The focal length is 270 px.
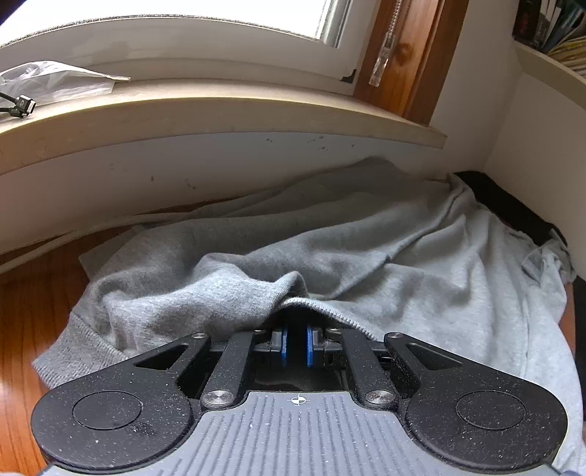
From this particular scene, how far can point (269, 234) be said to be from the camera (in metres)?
0.21

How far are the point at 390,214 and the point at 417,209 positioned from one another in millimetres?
62

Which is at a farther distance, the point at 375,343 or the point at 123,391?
the point at 375,343

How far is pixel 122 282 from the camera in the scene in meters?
0.14

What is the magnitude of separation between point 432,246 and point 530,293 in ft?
0.61

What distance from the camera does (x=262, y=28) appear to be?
9.90 inches

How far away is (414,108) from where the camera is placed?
0.34 meters

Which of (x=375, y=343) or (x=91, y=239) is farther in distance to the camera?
(x=91, y=239)

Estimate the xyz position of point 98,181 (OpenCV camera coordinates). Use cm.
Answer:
(-16.4, -5.5, 17.5)

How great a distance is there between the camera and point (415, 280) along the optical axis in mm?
228

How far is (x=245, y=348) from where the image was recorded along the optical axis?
0.09m

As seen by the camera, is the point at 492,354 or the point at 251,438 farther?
the point at 492,354

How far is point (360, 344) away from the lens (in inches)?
3.52

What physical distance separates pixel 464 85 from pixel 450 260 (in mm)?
379

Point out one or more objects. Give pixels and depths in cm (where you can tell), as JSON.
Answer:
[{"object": "window sill", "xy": [220, 110]}, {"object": "plastic bag", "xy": [55, 81]}, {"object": "grey sweatshirt", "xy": [366, 256], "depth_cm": 22.8}, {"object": "wooden table", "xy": [29, 311]}, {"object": "cable plug", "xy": [22, 106]}]

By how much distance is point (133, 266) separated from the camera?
0.15 metres

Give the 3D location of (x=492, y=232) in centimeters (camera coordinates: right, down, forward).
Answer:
(33.8, -2.8, 38.5)

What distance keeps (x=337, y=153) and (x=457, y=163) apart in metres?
0.45
